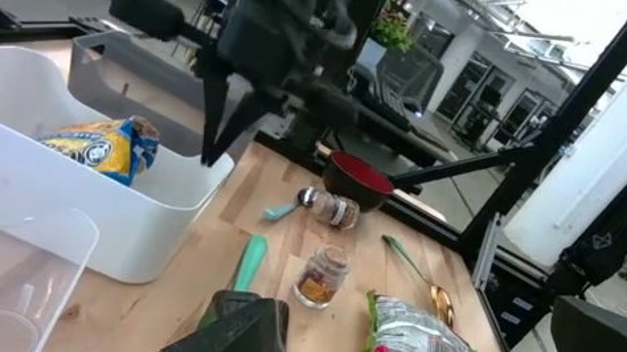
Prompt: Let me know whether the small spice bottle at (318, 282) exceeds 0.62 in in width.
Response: Yes

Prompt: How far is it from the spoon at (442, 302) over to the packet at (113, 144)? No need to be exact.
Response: Roughly 16 in

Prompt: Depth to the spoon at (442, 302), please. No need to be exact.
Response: Roughly 23 in

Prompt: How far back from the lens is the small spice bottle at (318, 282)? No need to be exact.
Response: Roughly 17 in

